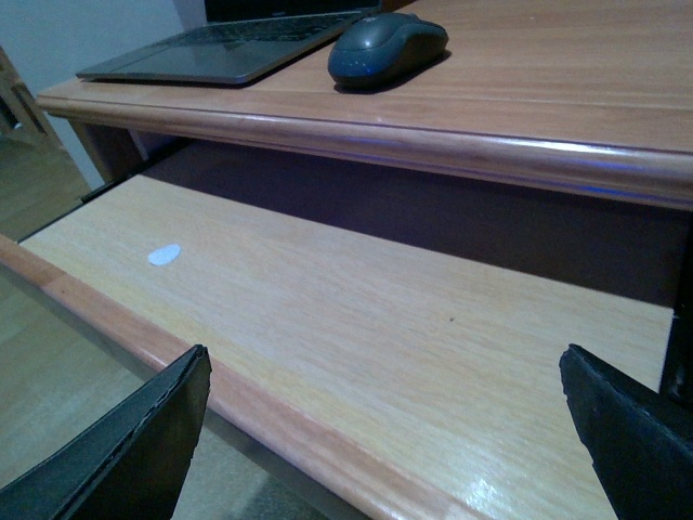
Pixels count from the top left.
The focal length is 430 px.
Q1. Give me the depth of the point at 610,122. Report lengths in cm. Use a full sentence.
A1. The z-distance from the camera to the point at 610,122 is 20.0 centimetres.

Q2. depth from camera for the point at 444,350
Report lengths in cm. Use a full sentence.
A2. The point at 444,350 sits 21.9 centimetres from the camera.

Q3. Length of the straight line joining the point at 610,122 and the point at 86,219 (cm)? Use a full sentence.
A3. Going straight from the point at 610,122 to the point at 86,219 covers 45.2 centimetres.

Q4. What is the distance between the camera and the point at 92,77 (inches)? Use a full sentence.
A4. The estimated depth of the point at 92,77 from the camera is 19.7 inches.

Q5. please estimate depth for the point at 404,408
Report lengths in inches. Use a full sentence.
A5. The point at 404,408 sits 7.8 inches from the camera.

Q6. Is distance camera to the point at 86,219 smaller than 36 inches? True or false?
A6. true

